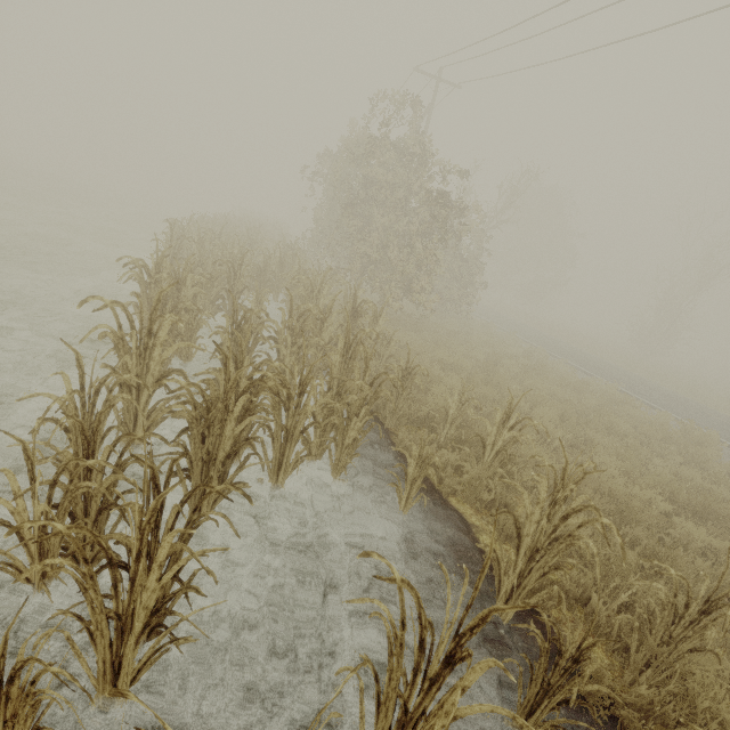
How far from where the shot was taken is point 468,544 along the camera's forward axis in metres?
4.41

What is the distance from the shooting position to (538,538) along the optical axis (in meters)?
3.25

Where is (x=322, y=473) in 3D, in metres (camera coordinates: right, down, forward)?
(-0.58, 1.49, 4.99)

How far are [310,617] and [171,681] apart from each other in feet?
3.55

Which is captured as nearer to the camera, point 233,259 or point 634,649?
point 634,649

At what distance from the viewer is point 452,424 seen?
20.1ft

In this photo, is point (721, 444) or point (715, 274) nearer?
point (721, 444)

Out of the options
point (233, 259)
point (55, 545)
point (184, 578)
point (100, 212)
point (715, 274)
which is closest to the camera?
point (55, 545)

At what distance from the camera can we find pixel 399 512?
4.61m

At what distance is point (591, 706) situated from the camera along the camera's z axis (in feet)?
7.89

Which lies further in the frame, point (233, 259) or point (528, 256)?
point (528, 256)

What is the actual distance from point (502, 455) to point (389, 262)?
37.7 feet

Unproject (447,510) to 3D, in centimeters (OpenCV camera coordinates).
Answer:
(111, 195, 489)

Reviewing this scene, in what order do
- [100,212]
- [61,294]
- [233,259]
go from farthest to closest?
1. [100,212]
2. [233,259]
3. [61,294]

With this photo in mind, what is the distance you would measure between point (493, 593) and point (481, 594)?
0.15m

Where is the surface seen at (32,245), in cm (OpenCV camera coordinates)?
(-990, -355, 1087)

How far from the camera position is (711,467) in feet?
29.3

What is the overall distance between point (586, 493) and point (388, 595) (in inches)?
137

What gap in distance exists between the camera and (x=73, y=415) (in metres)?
2.61

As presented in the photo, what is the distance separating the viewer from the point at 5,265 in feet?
28.8
